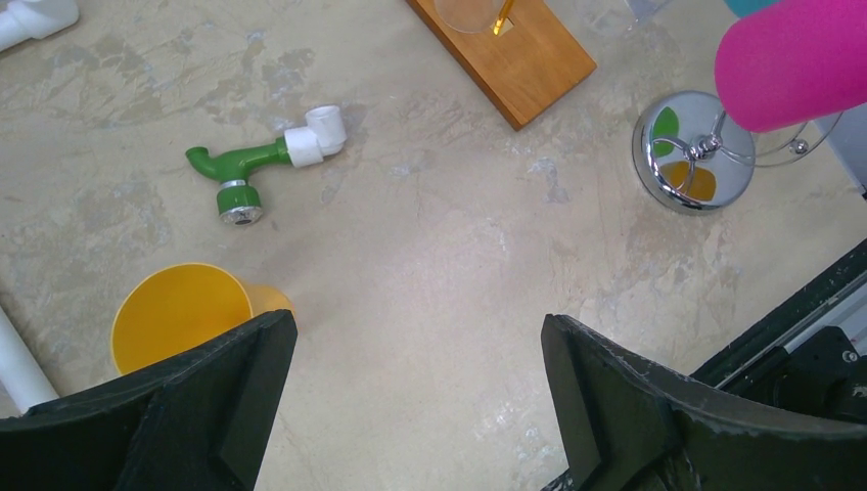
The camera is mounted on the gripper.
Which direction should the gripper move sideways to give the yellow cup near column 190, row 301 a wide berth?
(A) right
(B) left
A
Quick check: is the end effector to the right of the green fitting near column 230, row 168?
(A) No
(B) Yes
B
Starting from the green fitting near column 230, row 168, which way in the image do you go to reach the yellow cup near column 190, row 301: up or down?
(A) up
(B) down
B
